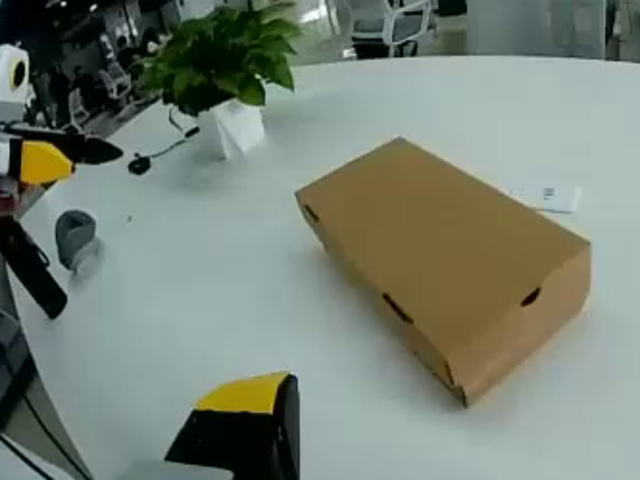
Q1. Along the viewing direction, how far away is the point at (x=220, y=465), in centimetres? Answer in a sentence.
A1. The point at (x=220, y=465) sits 7.3 centimetres from the camera.

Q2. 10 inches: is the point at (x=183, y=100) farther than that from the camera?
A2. Yes.

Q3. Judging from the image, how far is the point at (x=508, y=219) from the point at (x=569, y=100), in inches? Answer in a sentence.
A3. The distance of the point at (x=508, y=219) from the point at (x=569, y=100) is about 19.2 inches.

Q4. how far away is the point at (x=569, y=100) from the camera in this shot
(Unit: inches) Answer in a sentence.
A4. The point at (x=569, y=100) lies at roughly 24.6 inches from the camera.

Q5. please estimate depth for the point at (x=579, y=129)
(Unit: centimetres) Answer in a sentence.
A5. From the lens, the point at (x=579, y=129) is about 54.1 centimetres away.

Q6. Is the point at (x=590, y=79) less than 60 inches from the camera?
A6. Yes.

